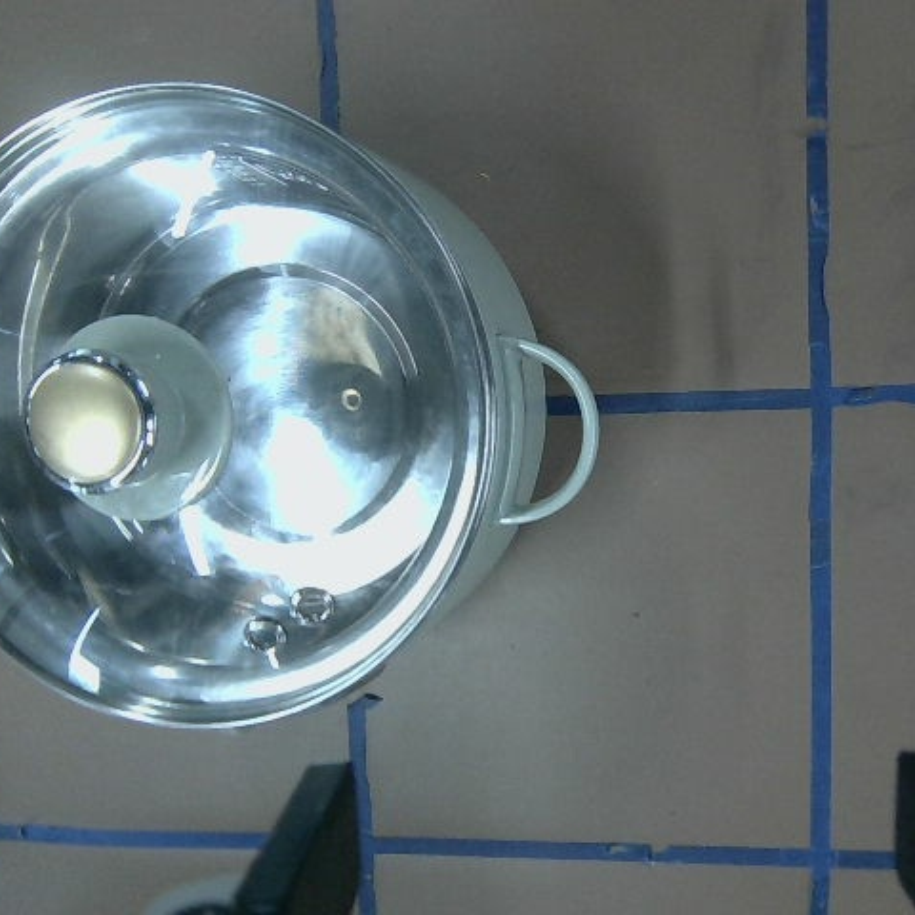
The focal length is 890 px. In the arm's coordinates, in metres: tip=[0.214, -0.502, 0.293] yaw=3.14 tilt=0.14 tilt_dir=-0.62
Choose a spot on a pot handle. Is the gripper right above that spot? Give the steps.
Pot handle: at (540, 509)
Spot straight below the gripper: (646, 550)
Gap right in the image ≈ -0.037 m
Gap up in the image ≈ 0.034 m
Image right, in the arm's axes = (cos(yaw), sin(yaw)) = (cos(3.14), sin(3.14)) = (-1.000, 0.002)
Image up, in the arm's axes = (-sin(yaw), cos(yaw)) = (-0.002, -1.000)
Move = gap right × image right + gap up × image up = -0.037 × (-1.000, 0.002) + 0.034 × (-0.002, -1.000) = (0.037, -0.034) m
New position = tip + move = (0.214, -0.502) + (0.037, -0.034) = (0.251, -0.536) m
Length of the move = √(0.037² + (-0.034)²) = 0.050 m
Lined up (within 0.02 m)? 0.050 ≥ 0.02, so no
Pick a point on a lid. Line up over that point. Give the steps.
Lid: at (197, 208)
Spot straight below the gripper: (646, 550)
Gap right in the image ≈ -0.198 m
Gap up in the image ≈ 0.169 m
Image right, in the arm's axes = (cos(yaw), sin(yaw)) = (cos(3.14), sin(3.14)) = (-1.000, 0.002)
Image up, in the arm's axes = (-sin(yaw), cos(yaw)) = (-0.002, -1.000)
Move = gap right × image right + gap up × image up = -0.198 × (-1.000, 0.002) + 0.169 × (-0.002, -1.000) = (0.198, -0.169) m
New position = tip + move = (0.214, -0.502) + (0.198, -0.169) = (0.412, -0.671) m
Length of the move = √(0.198² + (-0.169)²) = 0.260 m
Lined up before the move (within 0.02 m)? 0.260 ≥ 0.02, so no
